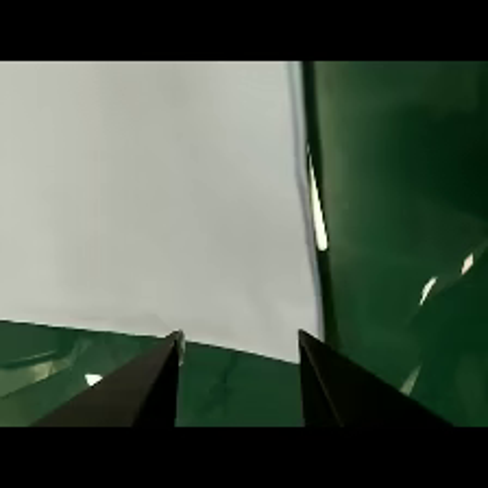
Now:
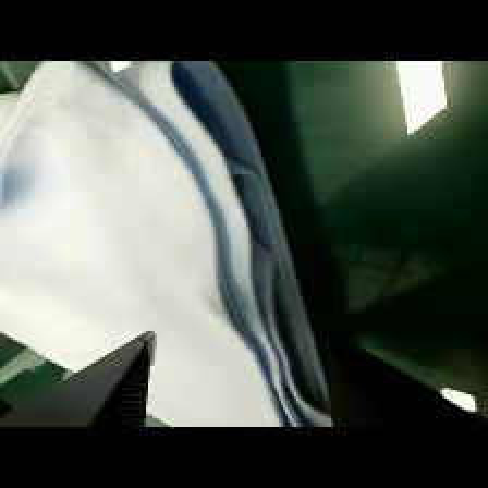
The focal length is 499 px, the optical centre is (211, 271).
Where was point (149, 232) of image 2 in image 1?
out of view
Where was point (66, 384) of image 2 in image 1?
on the gripper
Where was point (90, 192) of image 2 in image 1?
out of view
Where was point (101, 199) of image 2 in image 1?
out of view
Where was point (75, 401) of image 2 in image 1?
on the gripper
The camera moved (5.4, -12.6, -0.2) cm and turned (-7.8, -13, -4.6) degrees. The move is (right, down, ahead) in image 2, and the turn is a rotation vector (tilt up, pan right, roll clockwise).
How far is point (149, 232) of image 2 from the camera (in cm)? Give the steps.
Match in image 1: out of view, so can't triangulate
Estimated depth ≈ 19.0 cm
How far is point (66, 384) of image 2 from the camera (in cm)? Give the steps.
Match in image 1: it moves with the camera, so can't triangulate
Estimated depth ≈ 12.0 cm
